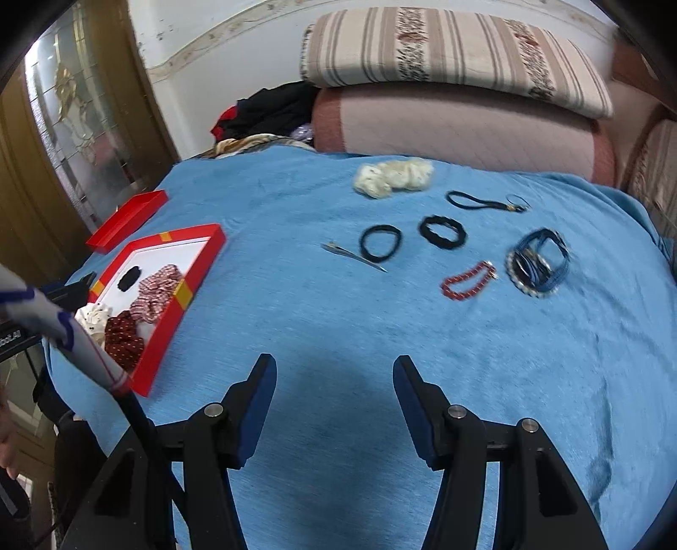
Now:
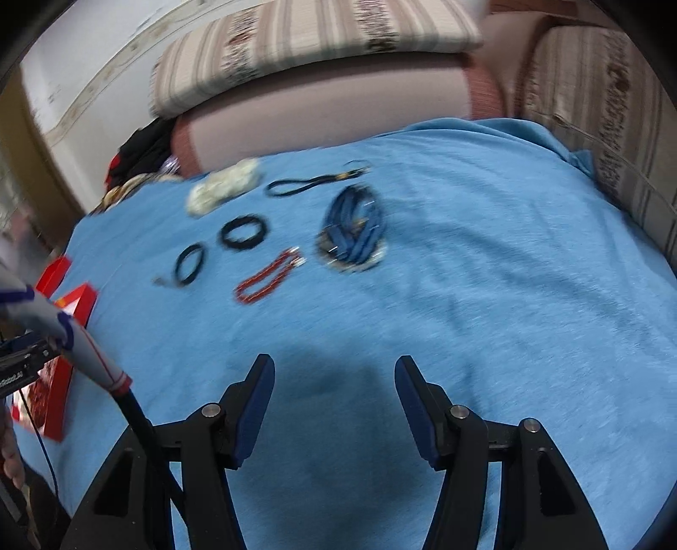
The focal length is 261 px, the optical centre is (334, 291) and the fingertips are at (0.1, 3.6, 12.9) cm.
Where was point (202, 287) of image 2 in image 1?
[400, 270]
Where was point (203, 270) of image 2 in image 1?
[399, 254]
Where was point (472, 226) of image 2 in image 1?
[606, 286]
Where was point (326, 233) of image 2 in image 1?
[517, 257]
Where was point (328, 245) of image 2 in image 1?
[518, 268]
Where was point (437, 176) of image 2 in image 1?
[579, 233]
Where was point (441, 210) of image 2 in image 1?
[589, 266]
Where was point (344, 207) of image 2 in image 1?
[535, 242]
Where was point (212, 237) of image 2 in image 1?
[404, 224]
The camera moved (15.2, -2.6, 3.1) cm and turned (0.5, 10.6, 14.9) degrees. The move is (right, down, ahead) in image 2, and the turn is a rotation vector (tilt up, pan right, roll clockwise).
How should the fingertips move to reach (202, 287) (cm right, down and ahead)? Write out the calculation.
In image 1: (400, 270)
Lens distortion: too large to triangulate
Depth ~ 24.8 cm
Right of the camera ~ -13.9 cm
Down from the camera ~ -0.5 cm
From the fingertips = (right, down, depth) - fingertips = (-13.9, -0.5, 24.8) - (0.1, 3.6, 12.9) = (-14.0, -4.1, 11.9) cm
Would the fingertips close on that exact spot? no
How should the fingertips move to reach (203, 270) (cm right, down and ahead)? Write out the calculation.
In image 1: (399, 254)
Lens distortion: too large to triangulate
Depth ~ 26.3 cm
Right of the camera ~ -14.6 cm
Down from the camera ~ -2.4 cm
From the fingertips = (right, down, depth) - fingertips = (-14.6, -2.4, 26.3) - (0.1, 3.6, 12.9) = (-14.7, -6.0, 13.4) cm
Would the fingertips close on that exact spot? no
